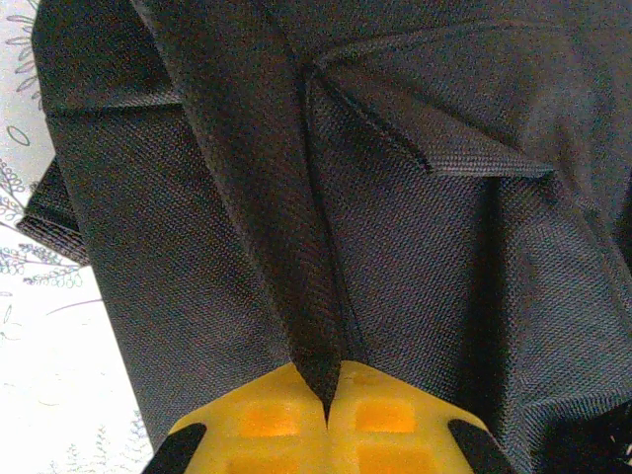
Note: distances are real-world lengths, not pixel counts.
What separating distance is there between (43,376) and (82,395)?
0.68 inches

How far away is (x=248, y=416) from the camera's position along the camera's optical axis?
0.071 m

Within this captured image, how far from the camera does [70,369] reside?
0.514 ft

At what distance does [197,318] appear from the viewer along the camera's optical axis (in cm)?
12.4

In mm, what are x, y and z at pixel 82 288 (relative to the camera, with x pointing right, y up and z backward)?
(-97, -21, -156)

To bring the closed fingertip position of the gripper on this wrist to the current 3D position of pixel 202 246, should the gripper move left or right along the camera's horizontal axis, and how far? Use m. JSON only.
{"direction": "left", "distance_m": 0.039}

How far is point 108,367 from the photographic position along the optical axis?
16.5 cm

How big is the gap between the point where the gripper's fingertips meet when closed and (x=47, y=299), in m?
0.122

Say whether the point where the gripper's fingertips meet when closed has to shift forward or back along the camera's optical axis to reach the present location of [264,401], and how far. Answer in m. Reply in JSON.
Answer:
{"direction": "back", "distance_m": 0.022}

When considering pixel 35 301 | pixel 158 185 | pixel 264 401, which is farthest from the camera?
pixel 35 301

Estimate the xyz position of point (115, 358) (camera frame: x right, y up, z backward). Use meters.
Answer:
(-0.089, -0.053, -0.167)

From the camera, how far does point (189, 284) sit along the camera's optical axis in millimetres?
124

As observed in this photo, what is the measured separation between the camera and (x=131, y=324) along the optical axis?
0.410ft

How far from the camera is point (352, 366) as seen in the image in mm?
86

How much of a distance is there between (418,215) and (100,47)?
0.109 metres

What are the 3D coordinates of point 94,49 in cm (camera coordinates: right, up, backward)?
(-6.6, 5.5, -11.2)

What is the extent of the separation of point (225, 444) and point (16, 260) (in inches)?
5.16

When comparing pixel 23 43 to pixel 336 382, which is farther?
pixel 23 43

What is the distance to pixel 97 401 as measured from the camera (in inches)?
6.46

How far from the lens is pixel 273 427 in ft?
0.239

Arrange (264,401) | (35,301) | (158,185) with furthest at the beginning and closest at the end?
(35,301), (158,185), (264,401)

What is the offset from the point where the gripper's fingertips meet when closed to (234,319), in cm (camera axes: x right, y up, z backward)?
(-2.9, 0.8, -3.0)

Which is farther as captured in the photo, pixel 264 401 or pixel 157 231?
pixel 157 231

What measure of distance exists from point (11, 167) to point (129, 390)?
0.104 meters

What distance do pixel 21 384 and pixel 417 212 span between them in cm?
16.2

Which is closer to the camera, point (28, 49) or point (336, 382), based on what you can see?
point (336, 382)
